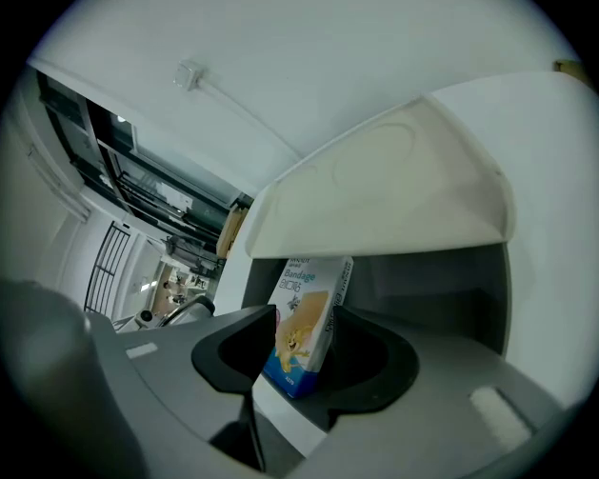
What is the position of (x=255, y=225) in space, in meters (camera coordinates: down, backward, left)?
(-0.021, -0.202, 0.063)

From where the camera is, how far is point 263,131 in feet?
1.403

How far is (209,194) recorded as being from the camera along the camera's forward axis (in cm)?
136.1

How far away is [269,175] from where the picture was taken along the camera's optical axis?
609 mm

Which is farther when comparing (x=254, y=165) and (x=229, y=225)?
(x=229, y=225)

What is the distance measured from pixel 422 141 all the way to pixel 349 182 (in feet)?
0.193

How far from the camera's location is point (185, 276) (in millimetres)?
3398

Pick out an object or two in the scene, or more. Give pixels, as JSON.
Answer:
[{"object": "container", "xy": [426, 281]}]

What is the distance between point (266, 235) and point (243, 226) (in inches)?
19.87

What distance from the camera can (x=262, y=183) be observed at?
0.653m

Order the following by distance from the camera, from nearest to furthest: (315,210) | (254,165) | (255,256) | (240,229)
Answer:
(315,210), (255,256), (254,165), (240,229)

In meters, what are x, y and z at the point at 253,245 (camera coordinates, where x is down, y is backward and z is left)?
(0.008, -0.189, 0.062)

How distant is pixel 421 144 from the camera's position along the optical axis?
61mm

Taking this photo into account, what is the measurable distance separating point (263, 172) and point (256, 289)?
1.865ft

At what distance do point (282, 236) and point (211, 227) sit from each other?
2271mm

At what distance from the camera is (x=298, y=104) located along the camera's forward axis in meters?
0.327

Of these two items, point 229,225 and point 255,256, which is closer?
point 255,256

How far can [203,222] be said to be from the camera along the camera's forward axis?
6.272ft
